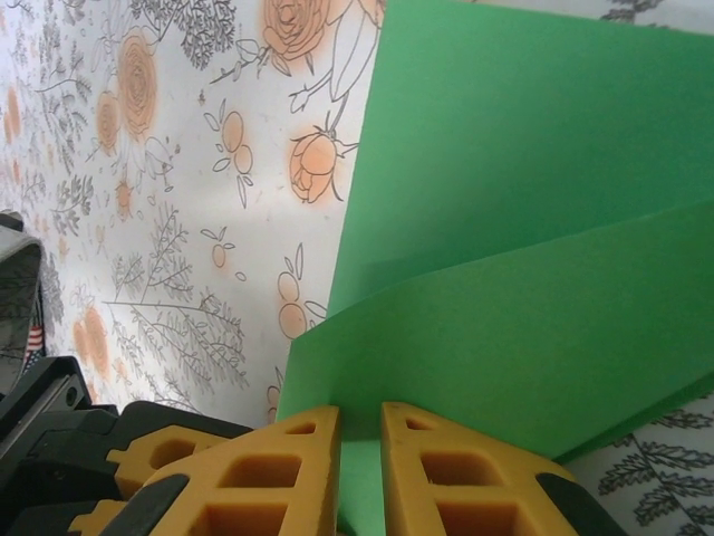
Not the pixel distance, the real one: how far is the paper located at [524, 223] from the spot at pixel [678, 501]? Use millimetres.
Roughly 48 millimetres in a straight line.
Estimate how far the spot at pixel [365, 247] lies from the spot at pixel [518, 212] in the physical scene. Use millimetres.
Somewhere around 36 millimetres.
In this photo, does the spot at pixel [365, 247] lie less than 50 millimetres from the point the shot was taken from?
No
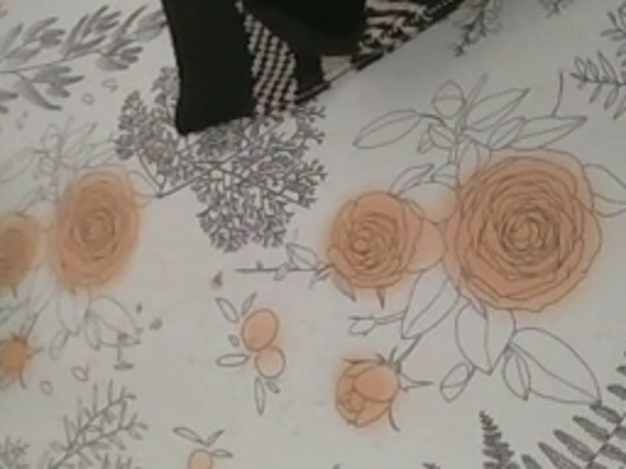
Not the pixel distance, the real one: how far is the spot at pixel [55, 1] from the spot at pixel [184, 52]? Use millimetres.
Roughly 78 millimetres in a straight line.
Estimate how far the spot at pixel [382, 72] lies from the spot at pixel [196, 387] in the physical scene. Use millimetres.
Somewhere around 105 millimetres.
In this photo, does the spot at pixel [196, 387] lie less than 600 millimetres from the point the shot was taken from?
Yes
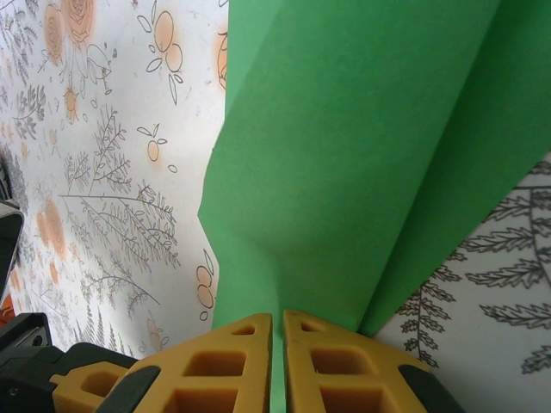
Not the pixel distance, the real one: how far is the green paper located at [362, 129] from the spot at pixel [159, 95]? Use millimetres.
Roughly 81 millimetres in a straight line.
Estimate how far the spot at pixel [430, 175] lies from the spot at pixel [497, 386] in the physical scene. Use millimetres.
Somewhere around 40 millimetres.
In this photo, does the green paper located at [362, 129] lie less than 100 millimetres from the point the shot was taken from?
Yes
